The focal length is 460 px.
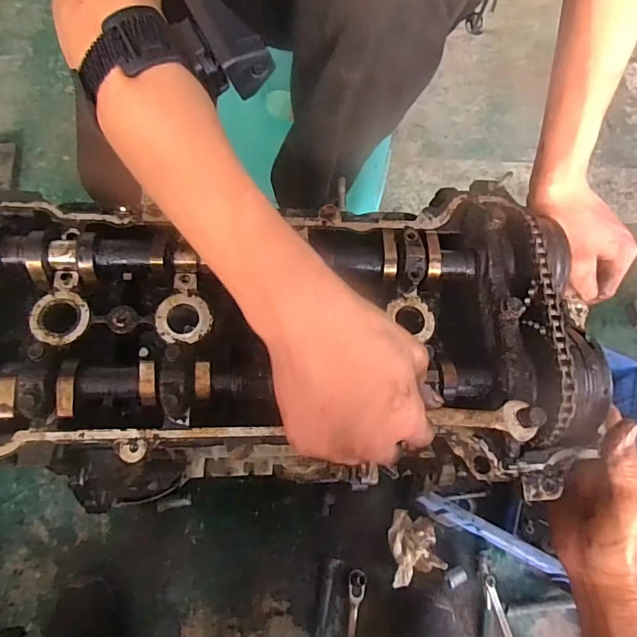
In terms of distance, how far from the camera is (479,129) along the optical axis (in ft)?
4.506

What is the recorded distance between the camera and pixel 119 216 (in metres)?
0.361

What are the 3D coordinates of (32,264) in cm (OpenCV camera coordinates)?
(-20.6, -4.0, 32.4)

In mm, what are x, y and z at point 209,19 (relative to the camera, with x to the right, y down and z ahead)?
(-65, -179, 267)

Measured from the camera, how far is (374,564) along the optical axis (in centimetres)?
74.2

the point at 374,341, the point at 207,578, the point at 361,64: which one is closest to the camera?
the point at 374,341

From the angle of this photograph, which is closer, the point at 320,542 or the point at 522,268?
the point at 522,268

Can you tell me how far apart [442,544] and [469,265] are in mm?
593

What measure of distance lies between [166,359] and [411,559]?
59.6 centimetres

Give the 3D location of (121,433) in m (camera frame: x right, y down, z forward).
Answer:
(-0.136, 0.079, 0.314)

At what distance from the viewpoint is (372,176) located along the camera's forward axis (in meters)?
0.840

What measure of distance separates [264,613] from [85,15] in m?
0.770

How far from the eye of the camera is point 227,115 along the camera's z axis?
2.427 feet

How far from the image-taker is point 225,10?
26.9 cm

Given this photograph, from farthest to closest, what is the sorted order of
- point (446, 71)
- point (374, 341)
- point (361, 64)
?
point (446, 71)
point (361, 64)
point (374, 341)

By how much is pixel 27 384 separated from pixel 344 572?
60.7 centimetres

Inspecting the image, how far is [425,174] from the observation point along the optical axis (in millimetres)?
1214

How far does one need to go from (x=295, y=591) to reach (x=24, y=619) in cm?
39.2

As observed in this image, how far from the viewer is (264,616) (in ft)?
2.310

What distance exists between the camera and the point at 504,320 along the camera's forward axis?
1.151 ft

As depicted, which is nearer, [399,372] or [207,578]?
[399,372]

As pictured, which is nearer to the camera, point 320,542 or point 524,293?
point 524,293

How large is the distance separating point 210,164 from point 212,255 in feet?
0.159
